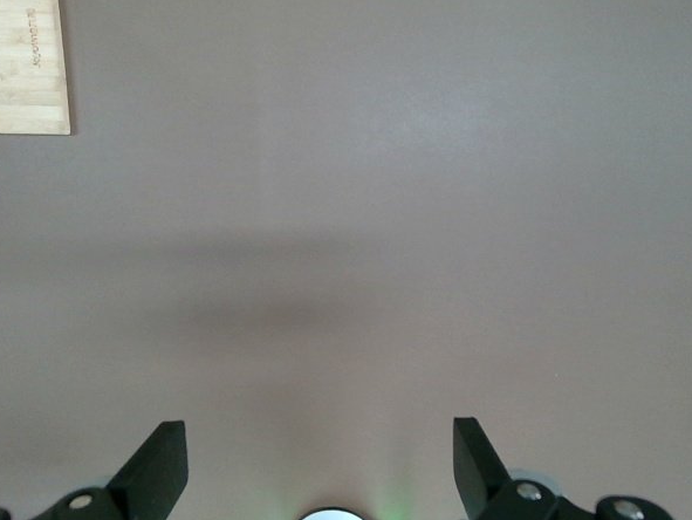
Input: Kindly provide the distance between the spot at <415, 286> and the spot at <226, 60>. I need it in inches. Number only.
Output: 15.7
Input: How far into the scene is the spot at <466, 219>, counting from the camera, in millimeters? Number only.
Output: 628
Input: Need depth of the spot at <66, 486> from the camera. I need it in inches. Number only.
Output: 29.0
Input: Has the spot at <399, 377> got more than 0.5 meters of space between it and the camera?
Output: Yes
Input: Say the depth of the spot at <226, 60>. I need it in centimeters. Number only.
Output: 59.8
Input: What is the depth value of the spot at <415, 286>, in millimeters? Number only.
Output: 649
